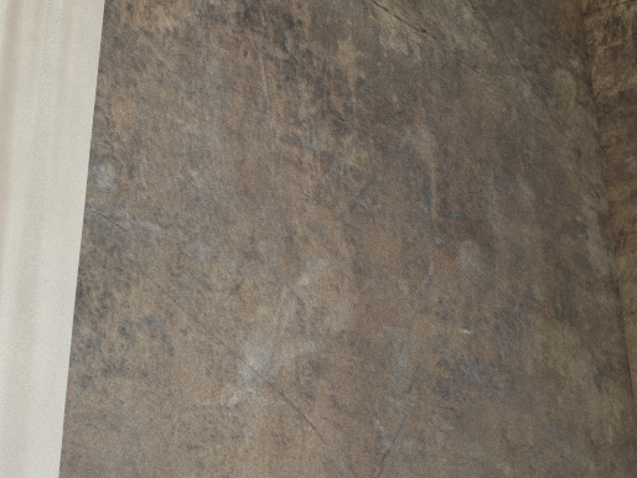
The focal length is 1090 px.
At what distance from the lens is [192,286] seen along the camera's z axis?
4.98m

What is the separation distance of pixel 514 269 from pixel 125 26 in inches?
107

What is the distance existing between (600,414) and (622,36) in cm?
314

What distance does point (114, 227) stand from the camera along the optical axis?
4.84 metres

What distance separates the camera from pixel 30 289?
4221 millimetres

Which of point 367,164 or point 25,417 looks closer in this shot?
point 25,417

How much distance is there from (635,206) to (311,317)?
3.22 meters

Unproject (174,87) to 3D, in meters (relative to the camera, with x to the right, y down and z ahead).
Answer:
(-0.71, -0.73, 5.49)

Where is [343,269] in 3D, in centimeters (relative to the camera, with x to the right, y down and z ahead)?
(13, 16, 570)

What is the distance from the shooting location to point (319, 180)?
5890 millimetres

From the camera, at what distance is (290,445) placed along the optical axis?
16.2 feet

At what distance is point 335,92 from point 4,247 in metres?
2.61

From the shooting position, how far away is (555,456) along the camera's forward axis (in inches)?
243

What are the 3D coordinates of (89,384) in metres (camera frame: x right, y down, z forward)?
(-0.93, 0.58, 4.38)

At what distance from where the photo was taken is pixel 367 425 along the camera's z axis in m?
5.30

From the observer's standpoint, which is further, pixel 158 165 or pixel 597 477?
pixel 597 477

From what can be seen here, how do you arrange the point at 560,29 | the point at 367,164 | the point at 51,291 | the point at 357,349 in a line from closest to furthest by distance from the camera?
the point at 51,291
the point at 357,349
the point at 367,164
the point at 560,29

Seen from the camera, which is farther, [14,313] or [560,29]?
[560,29]

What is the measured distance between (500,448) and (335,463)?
1232 millimetres

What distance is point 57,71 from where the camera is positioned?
15.9ft

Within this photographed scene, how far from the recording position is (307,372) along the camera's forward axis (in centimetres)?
521

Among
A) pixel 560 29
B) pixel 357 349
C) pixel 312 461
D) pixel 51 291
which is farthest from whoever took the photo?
pixel 560 29

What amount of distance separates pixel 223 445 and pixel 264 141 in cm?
175
